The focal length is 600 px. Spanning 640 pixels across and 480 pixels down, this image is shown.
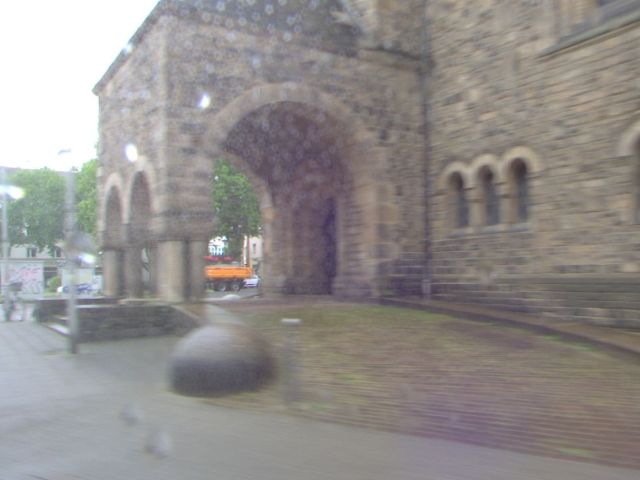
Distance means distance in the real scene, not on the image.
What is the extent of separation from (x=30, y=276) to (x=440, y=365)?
31.9 m

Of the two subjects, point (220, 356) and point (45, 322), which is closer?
point (220, 356)

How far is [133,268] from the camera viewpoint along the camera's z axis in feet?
51.9

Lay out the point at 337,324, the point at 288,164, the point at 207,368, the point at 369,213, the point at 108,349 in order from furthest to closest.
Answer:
the point at 288,164 > the point at 369,213 > the point at 337,324 > the point at 108,349 > the point at 207,368

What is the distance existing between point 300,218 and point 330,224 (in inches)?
40.9

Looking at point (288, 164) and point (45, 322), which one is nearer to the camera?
point (45, 322)

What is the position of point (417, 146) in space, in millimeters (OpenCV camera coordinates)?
(2681, -2458, 16388)

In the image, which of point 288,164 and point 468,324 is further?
point 288,164

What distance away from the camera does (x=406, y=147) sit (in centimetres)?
1616

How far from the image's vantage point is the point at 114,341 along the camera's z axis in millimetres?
11760

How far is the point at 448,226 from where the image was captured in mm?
15827

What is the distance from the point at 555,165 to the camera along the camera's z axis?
1279 cm

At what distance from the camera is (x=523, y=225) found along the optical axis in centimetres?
1375

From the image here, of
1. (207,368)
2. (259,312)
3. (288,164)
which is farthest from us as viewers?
(288,164)

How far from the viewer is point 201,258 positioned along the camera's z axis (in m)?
13.3

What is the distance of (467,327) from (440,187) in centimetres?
558

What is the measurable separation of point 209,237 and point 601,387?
358 inches

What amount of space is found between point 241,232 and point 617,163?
58.9 meters

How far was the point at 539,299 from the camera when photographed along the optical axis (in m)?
12.9

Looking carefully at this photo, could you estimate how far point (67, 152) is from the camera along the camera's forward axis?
1051 cm

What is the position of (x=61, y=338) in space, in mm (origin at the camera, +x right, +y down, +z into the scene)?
(-5245, 1952, 12630)

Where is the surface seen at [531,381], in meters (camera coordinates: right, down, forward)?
(2.49, 1.60, 6.86)

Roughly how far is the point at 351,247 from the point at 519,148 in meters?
5.22
